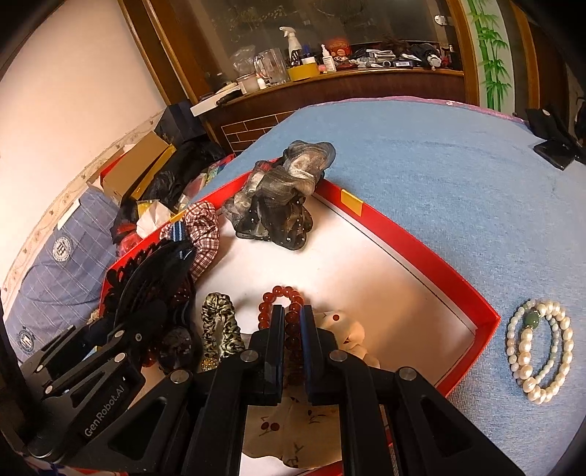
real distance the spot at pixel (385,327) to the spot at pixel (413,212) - 11.2 cm
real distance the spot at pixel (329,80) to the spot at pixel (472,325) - 77.7 cm
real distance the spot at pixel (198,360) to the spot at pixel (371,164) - 27.1 cm
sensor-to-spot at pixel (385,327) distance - 12.2 cm
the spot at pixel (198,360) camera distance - 13.6 cm
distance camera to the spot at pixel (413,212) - 17.8 cm
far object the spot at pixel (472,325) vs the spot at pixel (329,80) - the spot at pixel (329,80)
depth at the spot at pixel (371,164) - 24.8 cm
